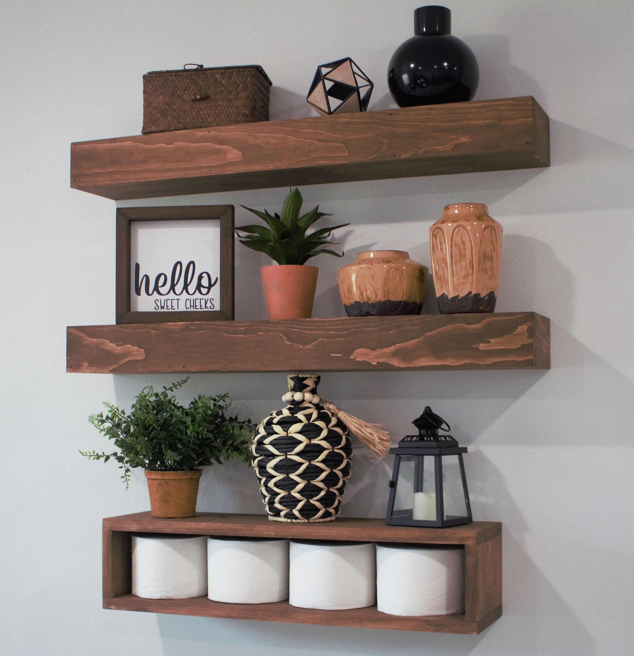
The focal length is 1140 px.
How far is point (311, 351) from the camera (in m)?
1.580
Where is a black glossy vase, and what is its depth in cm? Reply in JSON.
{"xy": [432, 63], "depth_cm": 157.0}
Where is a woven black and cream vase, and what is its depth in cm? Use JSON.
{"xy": [302, 456], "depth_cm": 159.8}
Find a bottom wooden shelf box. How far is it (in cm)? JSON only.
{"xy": [339, 529], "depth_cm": 155.6}
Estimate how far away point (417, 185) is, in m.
1.693
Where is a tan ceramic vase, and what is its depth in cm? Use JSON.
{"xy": [466, 259], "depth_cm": 152.6}
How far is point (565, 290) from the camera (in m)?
1.605
